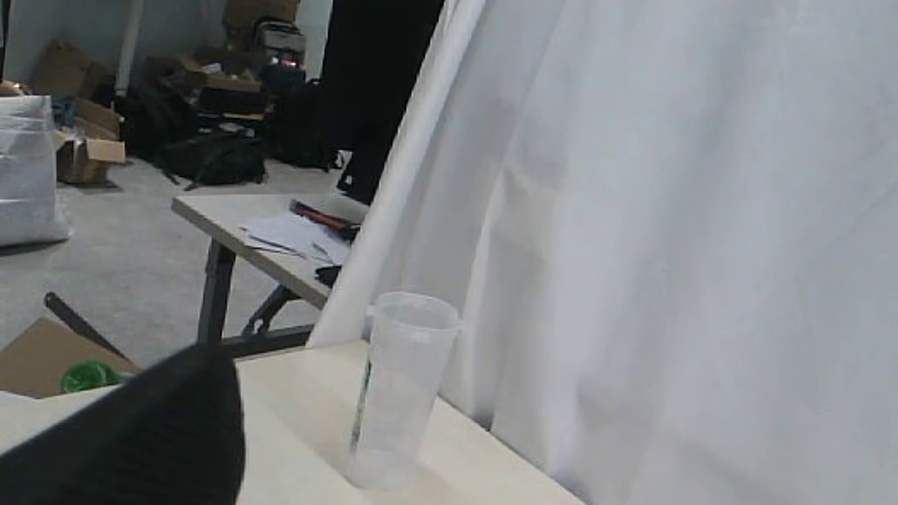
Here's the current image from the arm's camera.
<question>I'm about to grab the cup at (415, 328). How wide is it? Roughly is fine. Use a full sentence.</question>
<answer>The estimated width of the cup at (415, 328) is 7 centimetres.</answer>
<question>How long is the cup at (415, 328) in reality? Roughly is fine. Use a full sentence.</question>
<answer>Measured end to end, the cup at (415, 328) is approximately 19 centimetres.</answer>
